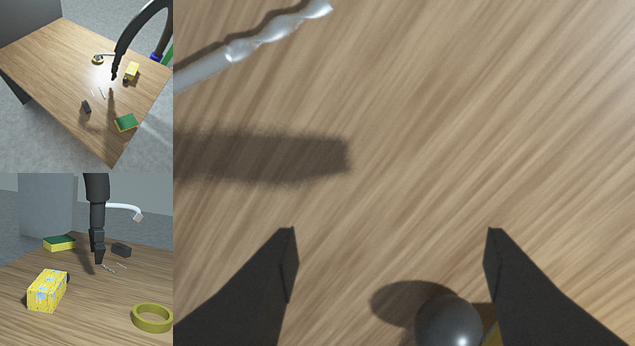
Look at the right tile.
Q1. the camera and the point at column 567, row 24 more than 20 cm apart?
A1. nope

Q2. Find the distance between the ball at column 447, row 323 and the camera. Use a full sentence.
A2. From the viewpoint of this photo, the ball at column 447, row 323 is 21.9 cm away.

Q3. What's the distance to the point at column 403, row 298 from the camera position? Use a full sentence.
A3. The depth of the point at column 403, row 298 is 25.5 cm.

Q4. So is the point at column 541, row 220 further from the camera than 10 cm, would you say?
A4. yep

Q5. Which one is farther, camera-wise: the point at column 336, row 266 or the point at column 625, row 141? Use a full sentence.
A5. Between the point at column 336, row 266 and the point at column 625, row 141, the more distant from the lens is the point at column 336, row 266.

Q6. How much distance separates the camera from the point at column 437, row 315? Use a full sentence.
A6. From the lens, the point at column 437, row 315 is about 22.3 cm away.

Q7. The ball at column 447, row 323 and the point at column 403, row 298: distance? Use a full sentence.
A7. Measured point to point, the ball at column 447, row 323 and the point at column 403, row 298 are 4.3 cm apart.

